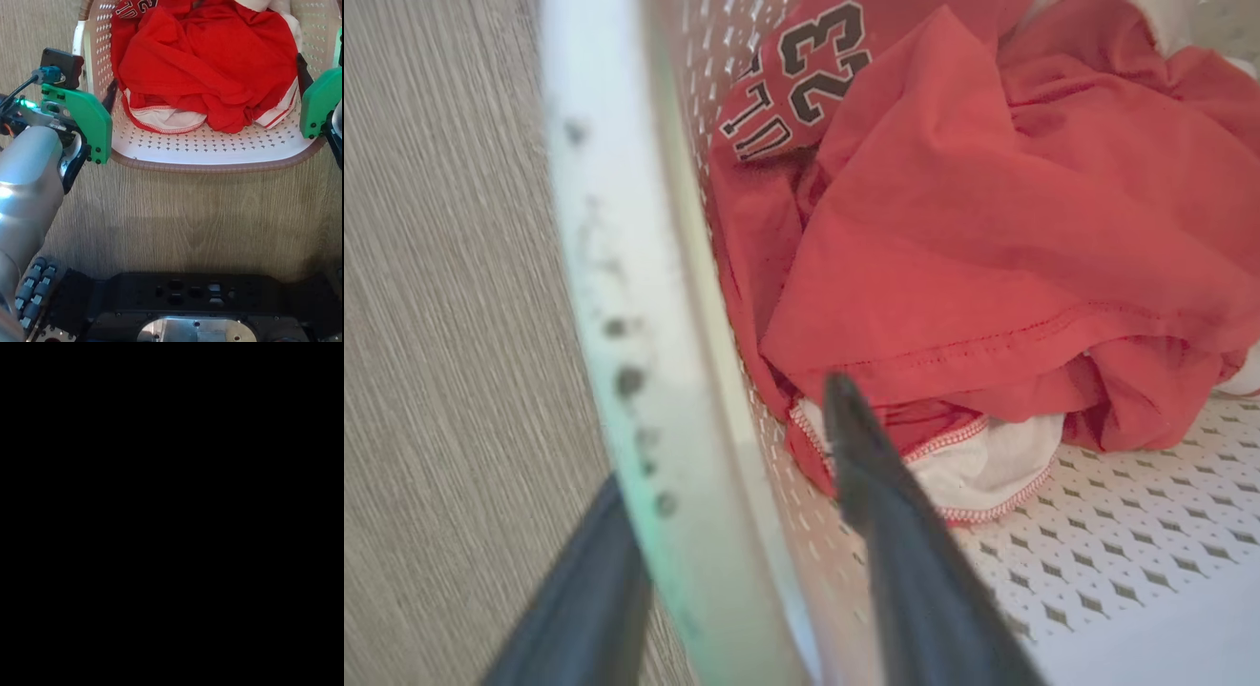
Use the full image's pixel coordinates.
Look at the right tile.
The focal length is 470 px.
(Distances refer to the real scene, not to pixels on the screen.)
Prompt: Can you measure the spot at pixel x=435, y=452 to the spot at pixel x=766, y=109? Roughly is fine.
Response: 8 in.

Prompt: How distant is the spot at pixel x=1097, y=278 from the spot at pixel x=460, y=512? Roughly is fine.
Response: 10 in.

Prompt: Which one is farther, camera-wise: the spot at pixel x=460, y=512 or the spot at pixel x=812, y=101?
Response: The spot at pixel x=460, y=512.

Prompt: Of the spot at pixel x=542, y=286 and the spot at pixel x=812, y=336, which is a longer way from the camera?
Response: The spot at pixel x=542, y=286.

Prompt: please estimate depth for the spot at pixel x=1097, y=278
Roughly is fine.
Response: 6 in.

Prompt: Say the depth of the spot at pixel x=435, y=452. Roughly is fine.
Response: 8 in.

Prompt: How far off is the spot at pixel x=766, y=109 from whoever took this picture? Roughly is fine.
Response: 6 in.

